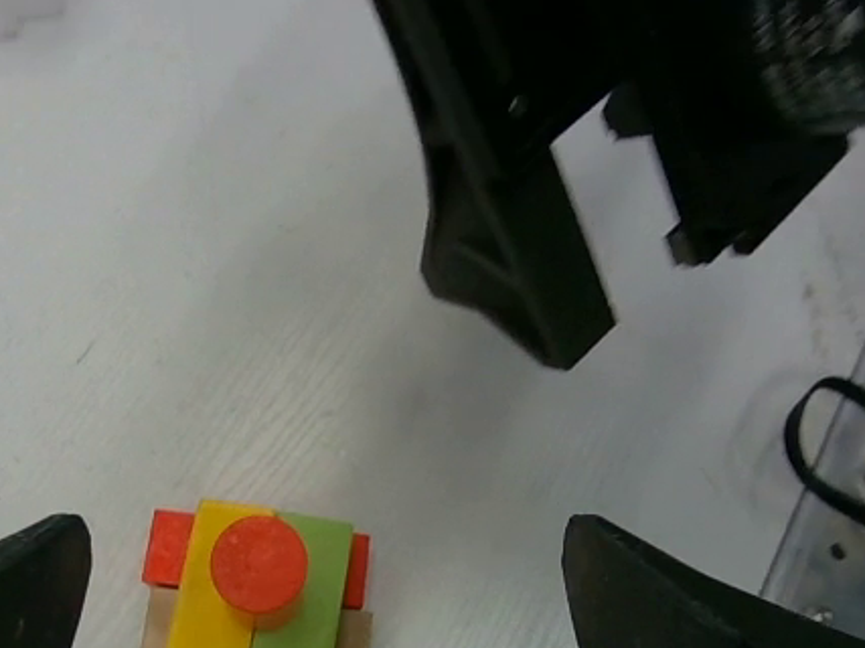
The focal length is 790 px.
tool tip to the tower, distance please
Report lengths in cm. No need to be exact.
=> About 7 centimeters.
